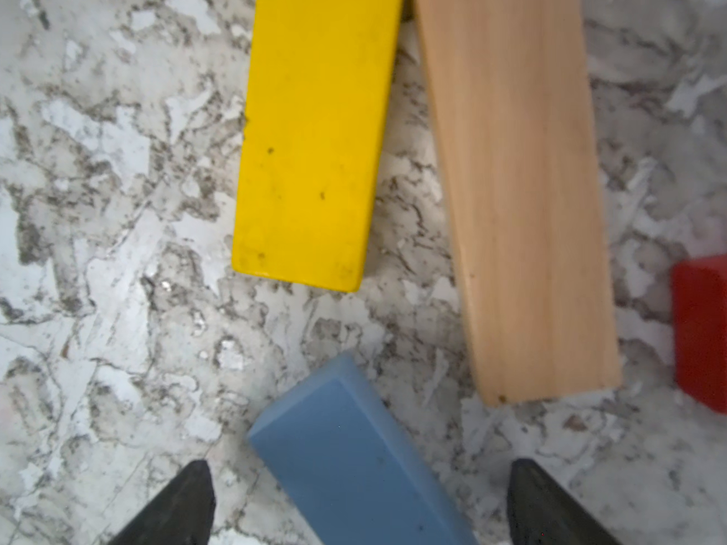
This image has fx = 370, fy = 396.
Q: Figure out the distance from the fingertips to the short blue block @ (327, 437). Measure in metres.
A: 0.020 metres
